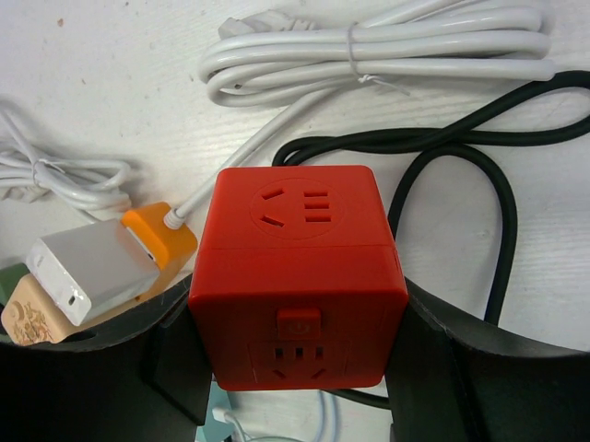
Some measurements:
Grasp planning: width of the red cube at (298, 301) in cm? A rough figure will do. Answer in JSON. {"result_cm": 6}
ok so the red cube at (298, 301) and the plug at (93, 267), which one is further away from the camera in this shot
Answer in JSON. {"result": "plug"}
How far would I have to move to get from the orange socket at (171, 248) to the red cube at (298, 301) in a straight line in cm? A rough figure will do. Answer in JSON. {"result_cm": 18}
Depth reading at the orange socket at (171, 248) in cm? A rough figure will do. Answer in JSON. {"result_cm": 25}
